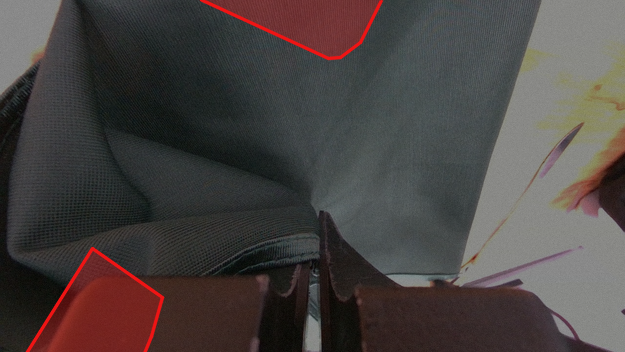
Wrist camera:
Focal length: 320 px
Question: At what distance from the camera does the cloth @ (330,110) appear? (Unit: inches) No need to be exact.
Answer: Around 5 in.

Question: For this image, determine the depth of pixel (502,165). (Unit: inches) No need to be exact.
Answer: It's roughly 9 in from the lens.

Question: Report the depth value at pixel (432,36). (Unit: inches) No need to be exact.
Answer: Roughly 5 in.

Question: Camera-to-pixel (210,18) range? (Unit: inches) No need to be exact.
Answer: Pixel (210,18) sits about 4 in away.

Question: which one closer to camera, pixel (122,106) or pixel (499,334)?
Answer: Pixel (499,334) is closest.

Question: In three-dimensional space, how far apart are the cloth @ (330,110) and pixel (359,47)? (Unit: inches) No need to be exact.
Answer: Roughly 1 in in a straight line.

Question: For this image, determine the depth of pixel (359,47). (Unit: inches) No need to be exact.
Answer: Maybe 5 in.

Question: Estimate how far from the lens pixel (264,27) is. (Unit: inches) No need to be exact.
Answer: 4 in or so.

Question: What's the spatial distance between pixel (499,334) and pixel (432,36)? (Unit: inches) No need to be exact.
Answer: The distance is about 5 in.

